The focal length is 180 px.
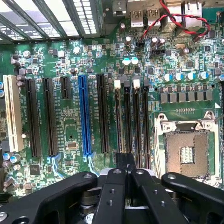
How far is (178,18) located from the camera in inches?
7.22

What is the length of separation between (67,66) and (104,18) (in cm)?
6.6

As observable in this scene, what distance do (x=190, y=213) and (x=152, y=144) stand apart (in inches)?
4.70

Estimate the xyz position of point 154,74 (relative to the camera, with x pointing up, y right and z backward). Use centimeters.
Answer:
(4.3, 4.9, -21.3)

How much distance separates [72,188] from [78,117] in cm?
12.7

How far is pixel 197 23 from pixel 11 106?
0.212 m

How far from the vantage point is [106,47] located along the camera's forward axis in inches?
8.34

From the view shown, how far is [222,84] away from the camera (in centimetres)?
21.1

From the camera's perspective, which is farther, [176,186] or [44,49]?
[44,49]

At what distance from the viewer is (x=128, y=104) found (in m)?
0.212

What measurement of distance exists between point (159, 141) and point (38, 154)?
0.462 ft

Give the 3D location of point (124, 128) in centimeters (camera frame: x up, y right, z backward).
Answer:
(-2.0, 1.5, -21.4)

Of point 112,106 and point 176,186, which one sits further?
point 112,106

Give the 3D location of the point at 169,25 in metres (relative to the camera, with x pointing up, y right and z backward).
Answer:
(0.091, 0.060, -0.193)

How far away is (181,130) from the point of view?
214mm

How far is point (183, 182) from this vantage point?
0.330 ft

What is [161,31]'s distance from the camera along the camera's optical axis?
0.681ft

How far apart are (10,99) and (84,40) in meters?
0.105

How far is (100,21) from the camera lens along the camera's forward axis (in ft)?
0.572

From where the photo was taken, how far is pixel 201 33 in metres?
0.201
